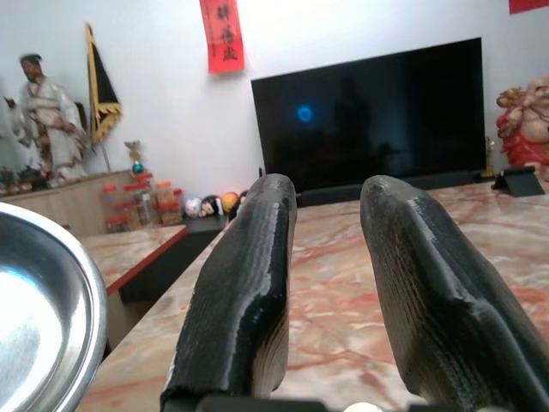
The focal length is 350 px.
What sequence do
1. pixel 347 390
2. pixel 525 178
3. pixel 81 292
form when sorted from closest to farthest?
pixel 81 292 < pixel 347 390 < pixel 525 178

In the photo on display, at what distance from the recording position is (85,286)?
0.217 m

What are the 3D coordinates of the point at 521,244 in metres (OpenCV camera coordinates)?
(0.390, 0.072, 0.542)

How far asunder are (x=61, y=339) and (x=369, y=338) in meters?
0.303

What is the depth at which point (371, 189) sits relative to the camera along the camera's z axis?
0.090m

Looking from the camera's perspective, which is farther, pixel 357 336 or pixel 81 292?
pixel 357 336

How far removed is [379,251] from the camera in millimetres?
84

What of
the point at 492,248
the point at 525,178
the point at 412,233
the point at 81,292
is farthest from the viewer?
the point at 525,178

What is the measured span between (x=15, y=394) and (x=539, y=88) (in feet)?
6.128

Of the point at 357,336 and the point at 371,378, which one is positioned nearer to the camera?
the point at 371,378

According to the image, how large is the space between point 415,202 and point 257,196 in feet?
0.113

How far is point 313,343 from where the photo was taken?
39.5cm

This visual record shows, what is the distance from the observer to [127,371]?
407 mm

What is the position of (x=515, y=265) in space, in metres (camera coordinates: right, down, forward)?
(0.337, 0.094, 0.480)

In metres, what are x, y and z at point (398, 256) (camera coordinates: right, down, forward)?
(0.025, 0.012, 0.070)

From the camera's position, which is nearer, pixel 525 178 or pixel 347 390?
pixel 347 390

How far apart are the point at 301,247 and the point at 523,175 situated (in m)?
0.577

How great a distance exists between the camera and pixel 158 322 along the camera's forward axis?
489mm

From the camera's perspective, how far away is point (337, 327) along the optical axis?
418mm

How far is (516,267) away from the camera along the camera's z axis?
1.564 feet

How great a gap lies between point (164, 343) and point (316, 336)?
195mm

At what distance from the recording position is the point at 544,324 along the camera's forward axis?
0.354m

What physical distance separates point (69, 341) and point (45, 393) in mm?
28
